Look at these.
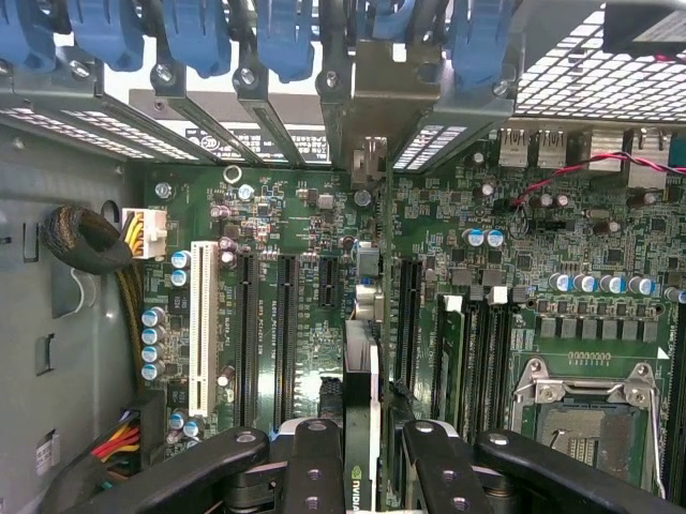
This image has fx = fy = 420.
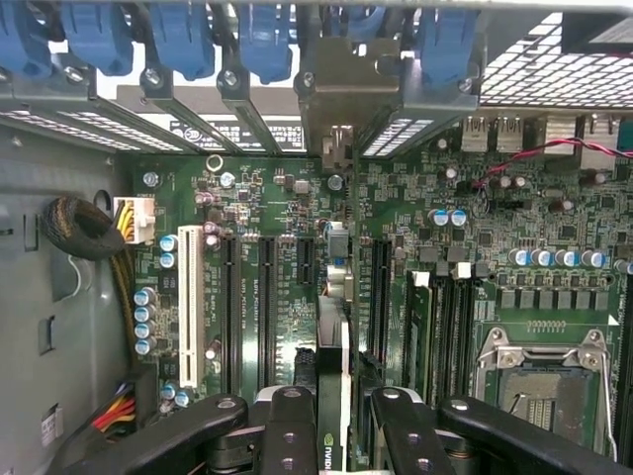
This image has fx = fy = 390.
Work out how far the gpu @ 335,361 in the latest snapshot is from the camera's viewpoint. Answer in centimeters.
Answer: 13.1
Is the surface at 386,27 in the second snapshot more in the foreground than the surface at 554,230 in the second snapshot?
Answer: Yes
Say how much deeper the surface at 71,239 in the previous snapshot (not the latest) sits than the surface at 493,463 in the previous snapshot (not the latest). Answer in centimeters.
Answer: 5.7
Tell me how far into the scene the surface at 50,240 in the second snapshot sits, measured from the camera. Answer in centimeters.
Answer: 15.0
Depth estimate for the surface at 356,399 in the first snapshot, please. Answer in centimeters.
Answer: 12.8
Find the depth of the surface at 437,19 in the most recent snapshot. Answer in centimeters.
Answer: 8.6
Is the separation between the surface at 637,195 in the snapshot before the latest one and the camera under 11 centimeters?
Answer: No
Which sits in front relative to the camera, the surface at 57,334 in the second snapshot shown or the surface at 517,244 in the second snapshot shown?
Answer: surface at 57,334 in the second snapshot shown
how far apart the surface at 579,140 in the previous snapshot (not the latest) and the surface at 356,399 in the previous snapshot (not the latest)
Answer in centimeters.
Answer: 15.5
